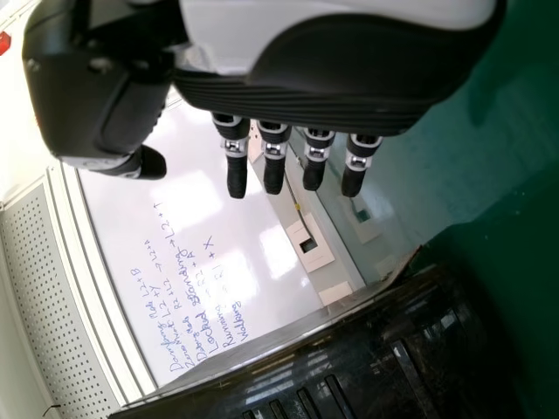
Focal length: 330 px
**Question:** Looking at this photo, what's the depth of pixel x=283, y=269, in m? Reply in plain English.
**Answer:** In this image, the depth of pixel x=283, y=269 is roughly 0.718 meters.

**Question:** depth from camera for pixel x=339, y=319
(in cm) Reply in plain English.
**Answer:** Pixel x=339, y=319 sits 19.1 centimeters from the camera.

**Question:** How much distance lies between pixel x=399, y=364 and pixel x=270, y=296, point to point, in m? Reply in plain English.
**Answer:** Pixel x=270, y=296 lies at a distance from pixel x=399, y=364 of about 0.568 meters.

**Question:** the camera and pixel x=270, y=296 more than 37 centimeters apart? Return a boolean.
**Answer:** True

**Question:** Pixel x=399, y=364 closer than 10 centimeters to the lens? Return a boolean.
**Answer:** False

